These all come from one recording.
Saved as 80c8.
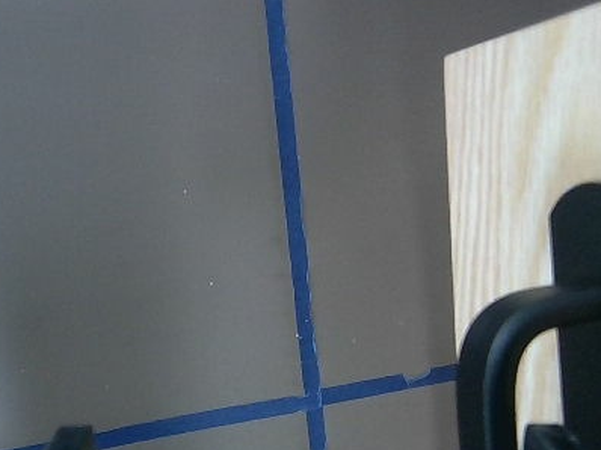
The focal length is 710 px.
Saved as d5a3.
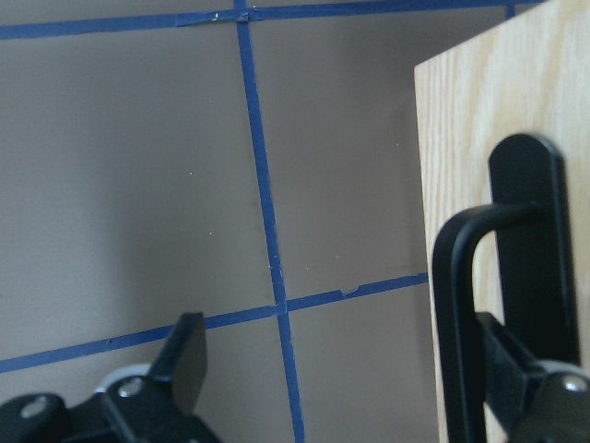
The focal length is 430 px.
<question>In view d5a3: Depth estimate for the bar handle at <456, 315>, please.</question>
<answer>It's about 13.9 cm away.</answer>
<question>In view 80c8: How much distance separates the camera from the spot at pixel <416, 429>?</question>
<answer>I'd estimate 40.0 cm.</answer>
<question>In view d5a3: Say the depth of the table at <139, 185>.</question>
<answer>The table at <139, 185> sits about 32.8 cm away.</answer>
